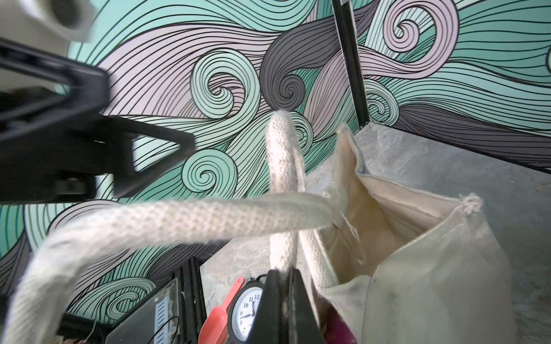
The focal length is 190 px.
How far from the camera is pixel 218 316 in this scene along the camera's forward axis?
41.4cm

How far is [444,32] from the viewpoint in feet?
1.284

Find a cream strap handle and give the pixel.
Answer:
[281, 166]

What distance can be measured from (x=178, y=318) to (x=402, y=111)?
81.1cm

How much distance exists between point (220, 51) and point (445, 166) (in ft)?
1.901

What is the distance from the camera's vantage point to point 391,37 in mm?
481

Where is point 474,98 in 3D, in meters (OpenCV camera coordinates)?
(0.411, -0.143, 0.415)

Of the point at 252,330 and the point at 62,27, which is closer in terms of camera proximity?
the point at 252,330

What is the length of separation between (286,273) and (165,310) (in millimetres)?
623

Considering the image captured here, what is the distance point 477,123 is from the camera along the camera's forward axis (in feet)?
1.430

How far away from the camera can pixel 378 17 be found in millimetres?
477

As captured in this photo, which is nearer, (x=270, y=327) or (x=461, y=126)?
(x=270, y=327)

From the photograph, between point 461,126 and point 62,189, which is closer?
point 62,189

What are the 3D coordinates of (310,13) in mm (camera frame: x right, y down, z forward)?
(71, -381, 503)

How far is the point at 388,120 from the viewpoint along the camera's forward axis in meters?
0.644

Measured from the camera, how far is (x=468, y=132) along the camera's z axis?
0.460 meters

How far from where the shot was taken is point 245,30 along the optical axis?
452 millimetres

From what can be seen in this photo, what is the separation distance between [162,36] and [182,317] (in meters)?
0.603
